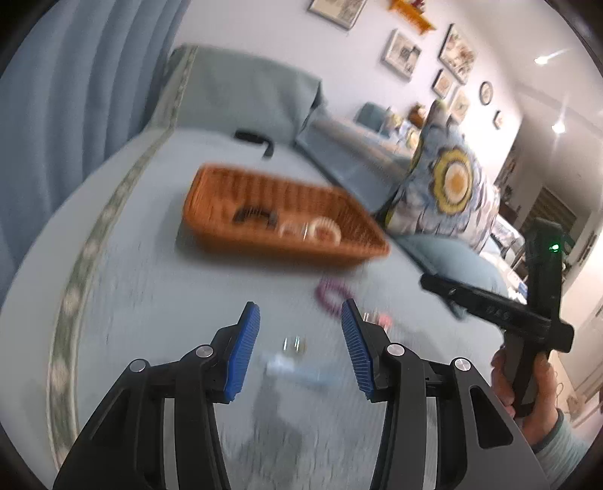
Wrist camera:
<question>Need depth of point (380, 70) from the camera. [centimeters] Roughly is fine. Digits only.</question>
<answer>116</answer>
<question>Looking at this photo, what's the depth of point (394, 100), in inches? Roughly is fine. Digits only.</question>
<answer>53</answer>
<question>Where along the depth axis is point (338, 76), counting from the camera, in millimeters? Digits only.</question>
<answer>1142</answer>
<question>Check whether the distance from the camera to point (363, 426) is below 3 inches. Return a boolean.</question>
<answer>false</answer>
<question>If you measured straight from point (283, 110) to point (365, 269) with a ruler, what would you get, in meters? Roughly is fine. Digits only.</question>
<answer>1.00</answer>
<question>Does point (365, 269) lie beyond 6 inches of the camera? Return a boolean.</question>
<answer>true</answer>
